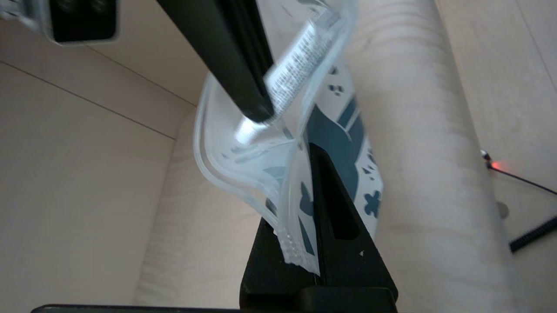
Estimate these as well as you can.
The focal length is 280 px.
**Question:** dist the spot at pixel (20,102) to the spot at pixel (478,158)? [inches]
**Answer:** Around 18.2 inches

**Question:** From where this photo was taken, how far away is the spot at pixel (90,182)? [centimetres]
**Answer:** Around 36.1 centimetres

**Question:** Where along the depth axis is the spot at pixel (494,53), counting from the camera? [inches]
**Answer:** Around 33.1 inches

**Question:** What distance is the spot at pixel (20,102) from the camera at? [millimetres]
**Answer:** Around 333 millimetres

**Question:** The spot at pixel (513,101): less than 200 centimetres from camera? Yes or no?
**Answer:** Yes

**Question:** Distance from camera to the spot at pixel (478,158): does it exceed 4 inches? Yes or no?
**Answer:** Yes

